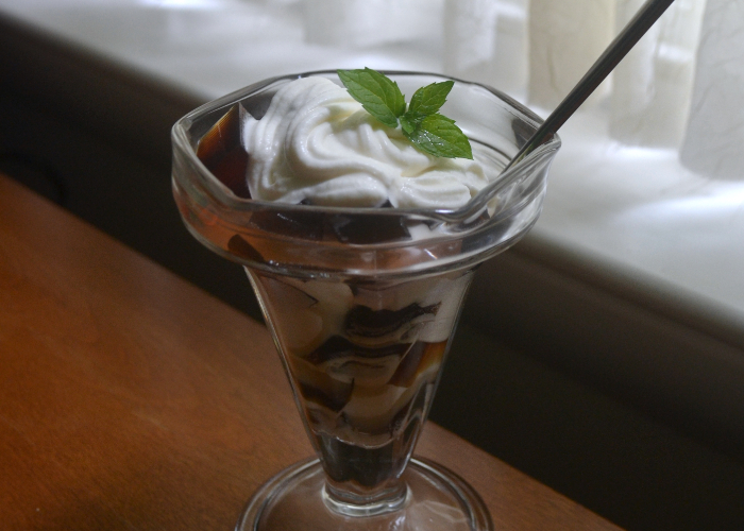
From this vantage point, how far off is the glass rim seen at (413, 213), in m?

Maybe 0.273 meters.

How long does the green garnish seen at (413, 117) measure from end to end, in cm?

Roughly 4.2 centimeters at its longest.

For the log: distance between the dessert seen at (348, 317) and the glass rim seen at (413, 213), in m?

It's about 0.039 meters.

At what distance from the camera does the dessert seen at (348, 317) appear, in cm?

29.9 centimeters.

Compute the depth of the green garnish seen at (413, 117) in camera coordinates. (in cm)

It's 31.9 centimeters away.

